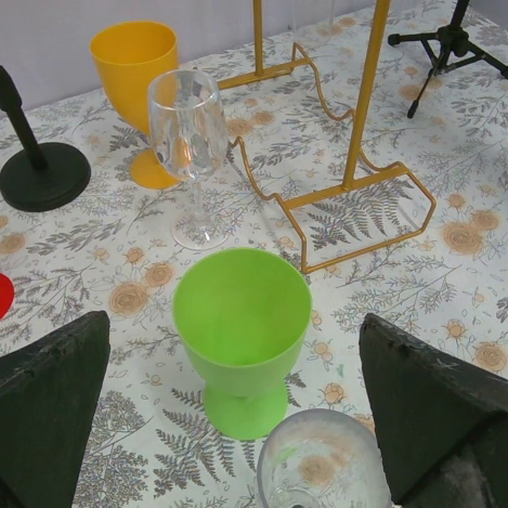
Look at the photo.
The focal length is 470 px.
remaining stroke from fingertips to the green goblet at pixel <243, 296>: 11.2 cm
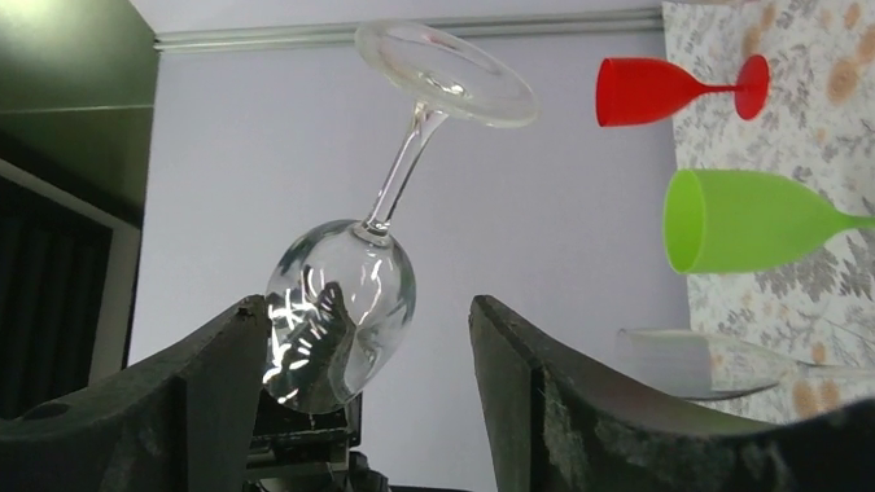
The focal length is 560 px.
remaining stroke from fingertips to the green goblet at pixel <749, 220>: 17.7 cm
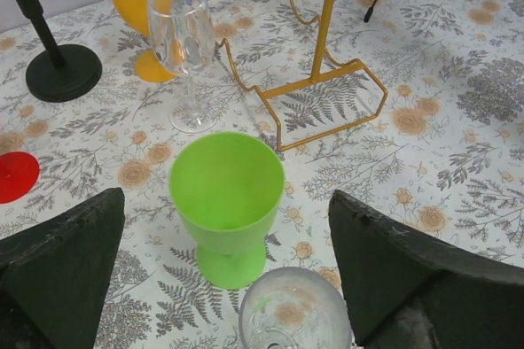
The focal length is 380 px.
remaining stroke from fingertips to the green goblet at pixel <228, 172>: 11.4 cm
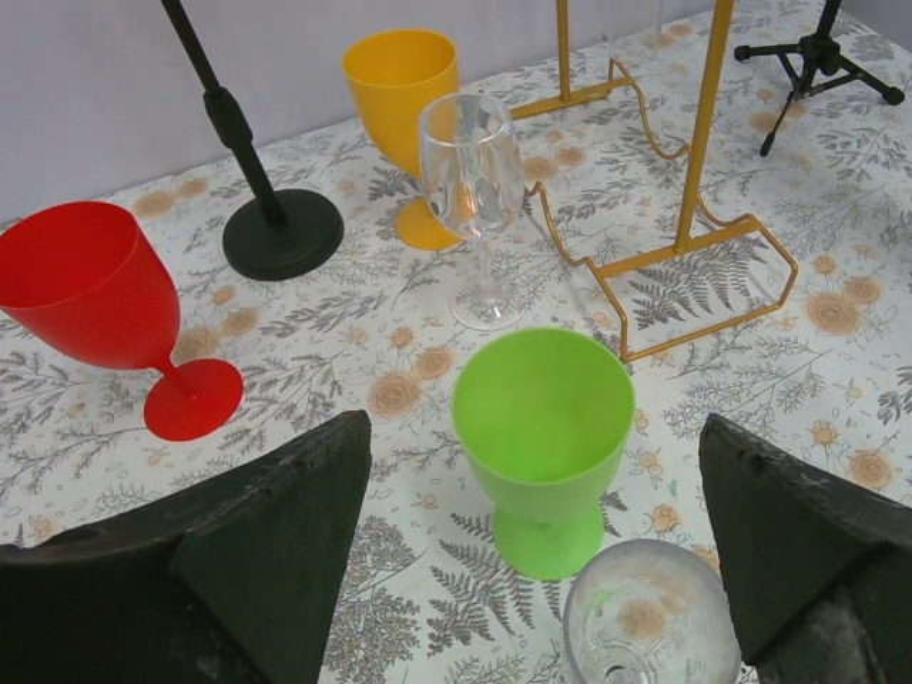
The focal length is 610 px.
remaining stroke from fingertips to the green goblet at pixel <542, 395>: 11.4 cm
